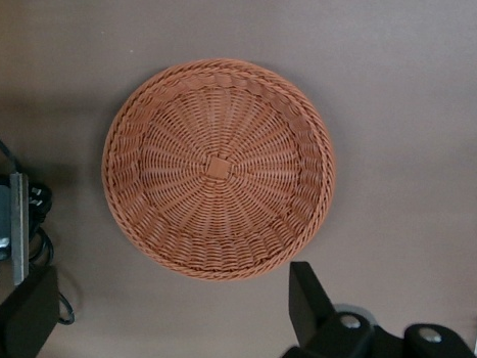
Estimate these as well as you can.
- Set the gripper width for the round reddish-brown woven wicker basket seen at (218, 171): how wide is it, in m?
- 0.290 meters
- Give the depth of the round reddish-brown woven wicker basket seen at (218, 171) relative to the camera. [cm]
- 53.9 centimeters
